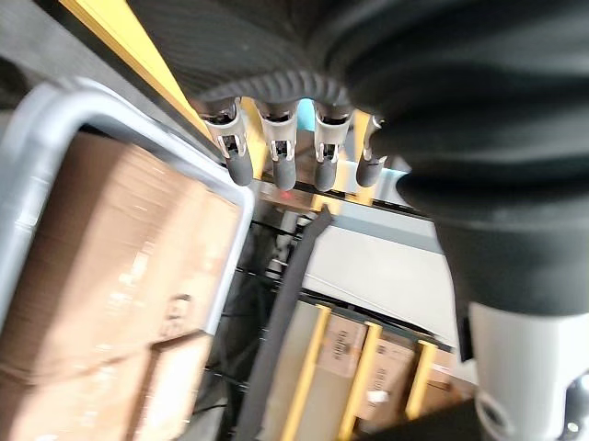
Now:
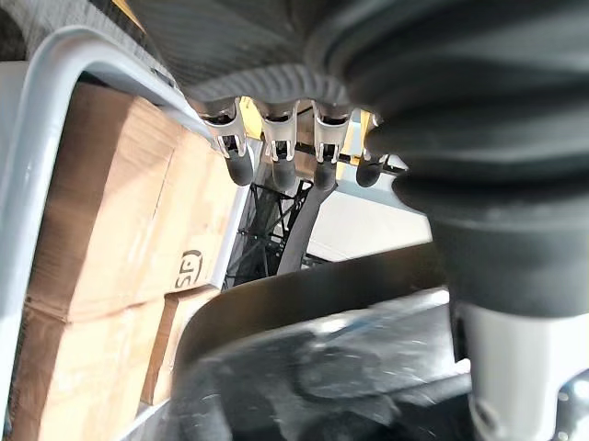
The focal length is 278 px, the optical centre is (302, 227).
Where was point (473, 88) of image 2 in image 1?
on the gripper
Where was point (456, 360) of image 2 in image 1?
on the gripper
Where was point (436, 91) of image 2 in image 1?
on the gripper
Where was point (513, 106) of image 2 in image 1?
on the gripper
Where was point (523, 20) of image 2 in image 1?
on the gripper
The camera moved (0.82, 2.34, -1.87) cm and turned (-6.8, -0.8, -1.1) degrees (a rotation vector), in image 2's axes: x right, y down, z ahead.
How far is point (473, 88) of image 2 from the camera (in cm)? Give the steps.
In image 1: it moves with the camera, so can't triangulate
Depth ≈ 4.8 cm
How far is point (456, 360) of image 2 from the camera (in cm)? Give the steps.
In image 1: it moves with the camera, so can't triangulate
Depth ≈ 7.0 cm
